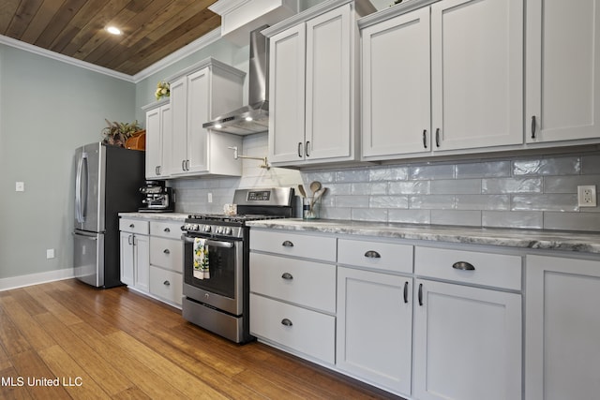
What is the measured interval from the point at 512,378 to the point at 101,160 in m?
4.32

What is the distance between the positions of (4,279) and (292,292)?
3933mm

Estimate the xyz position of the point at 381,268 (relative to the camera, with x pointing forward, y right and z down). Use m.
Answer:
(1.74, 0.44, 0.37)

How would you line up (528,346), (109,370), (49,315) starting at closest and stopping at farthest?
1. (528,346)
2. (109,370)
3. (49,315)

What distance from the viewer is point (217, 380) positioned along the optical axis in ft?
6.32

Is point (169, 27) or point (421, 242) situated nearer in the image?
point (421, 242)

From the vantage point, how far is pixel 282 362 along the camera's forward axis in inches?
84.7

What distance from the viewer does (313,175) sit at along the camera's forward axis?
9.23 ft

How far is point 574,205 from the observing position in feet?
5.59

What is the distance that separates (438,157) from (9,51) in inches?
200

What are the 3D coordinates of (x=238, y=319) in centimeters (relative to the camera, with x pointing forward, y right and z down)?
(238, -46, 90)

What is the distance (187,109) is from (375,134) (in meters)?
2.34

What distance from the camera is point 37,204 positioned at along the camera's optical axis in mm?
4121

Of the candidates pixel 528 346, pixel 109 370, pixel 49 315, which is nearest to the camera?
pixel 528 346

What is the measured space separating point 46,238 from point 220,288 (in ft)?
10.6

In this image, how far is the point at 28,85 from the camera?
160 inches

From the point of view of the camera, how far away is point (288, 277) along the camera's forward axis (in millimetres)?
2156

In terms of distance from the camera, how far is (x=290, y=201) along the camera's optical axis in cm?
285

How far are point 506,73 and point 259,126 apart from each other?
2.08m

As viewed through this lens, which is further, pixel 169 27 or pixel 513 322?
pixel 169 27

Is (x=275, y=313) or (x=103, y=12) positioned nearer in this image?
(x=275, y=313)

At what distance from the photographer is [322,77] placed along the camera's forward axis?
91.5 inches

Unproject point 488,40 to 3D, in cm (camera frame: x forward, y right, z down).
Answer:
(170, 101, -85)
